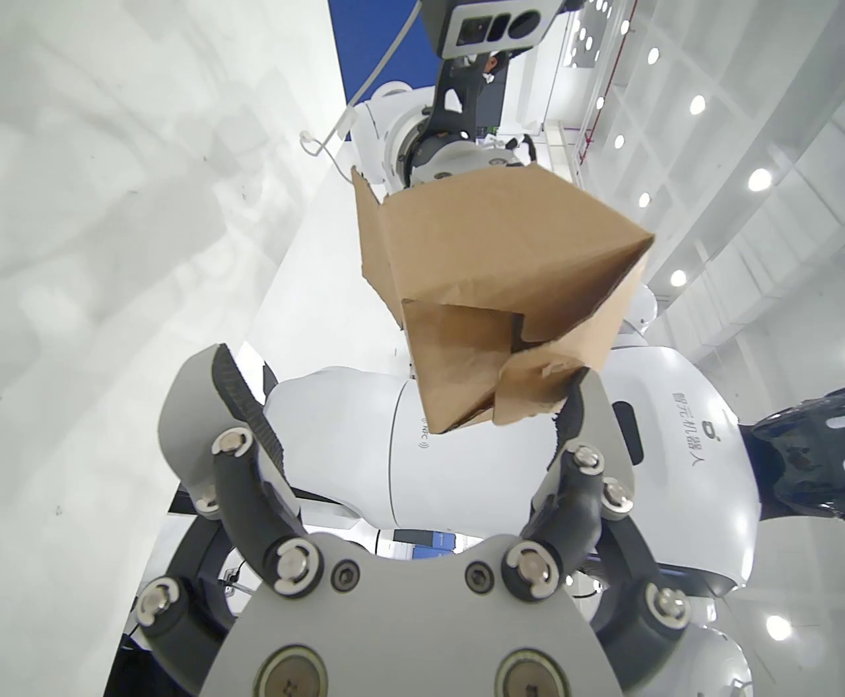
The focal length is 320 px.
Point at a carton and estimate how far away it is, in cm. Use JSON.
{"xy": [502, 263], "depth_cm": 8.8}
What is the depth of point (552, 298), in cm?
9.5
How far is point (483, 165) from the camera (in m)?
0.205
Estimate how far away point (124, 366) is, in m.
0.204
